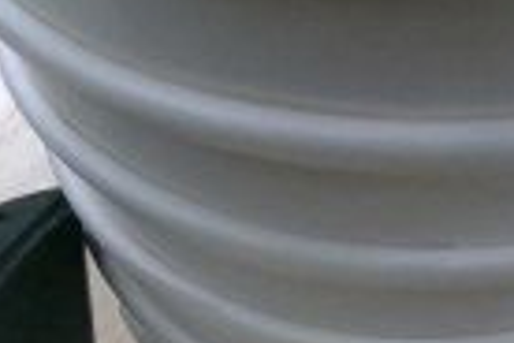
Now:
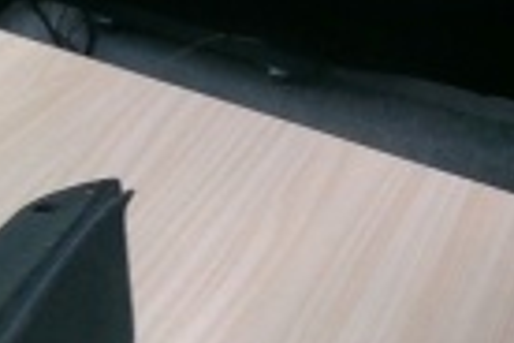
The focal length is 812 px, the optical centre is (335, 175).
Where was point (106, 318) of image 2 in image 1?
on the gripper
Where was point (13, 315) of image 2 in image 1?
on the gripper
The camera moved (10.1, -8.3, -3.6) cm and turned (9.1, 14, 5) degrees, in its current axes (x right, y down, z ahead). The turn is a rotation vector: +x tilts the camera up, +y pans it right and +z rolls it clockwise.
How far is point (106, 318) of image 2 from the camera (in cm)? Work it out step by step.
Same point in image 1: it moves with the camera, so can't triangulate
Depth: about 8.9 cm
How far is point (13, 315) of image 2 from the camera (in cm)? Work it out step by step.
Same point in image 1: it moves with the camera, so can't triangulate
Depth: about 7.0 cm
